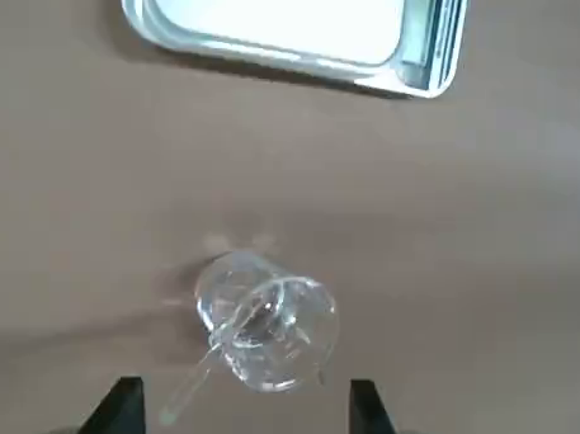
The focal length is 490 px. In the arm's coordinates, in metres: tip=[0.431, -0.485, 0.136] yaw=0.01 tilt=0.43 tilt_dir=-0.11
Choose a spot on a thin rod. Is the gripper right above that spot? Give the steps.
Thin rod: at (207, 364)
Spot straight below the gripper: (164, 288)
Offset right in the picture ≈ 0.024 m
Offset up in the picture ≈ -0.051 m
Picture right, in the arm's axes = (cos(yaw), sin(yaw)) = (cos(0.01), sin(0.01)) = (1.000, 0.010)
Picture up, in the arm's axes = (-sin(yaw), cos(yaw)) = (-0.010, 1.000)
Move = offset right × picture right + offset up × picture up = 0.024 × (1.000, 0.010) + (-0.051) × (-0.010, 1.000) = (0.025, -0.051) m
New position = tip + move = (0.431, -0.485) + (0.025, -0.051) = (0.456, -0.536) m
Distance to move = √(0.025² + (-0.051)²) = 0.057 m
Lined up (within 0.02 m)? 0.057 ≥ 0.02, so no
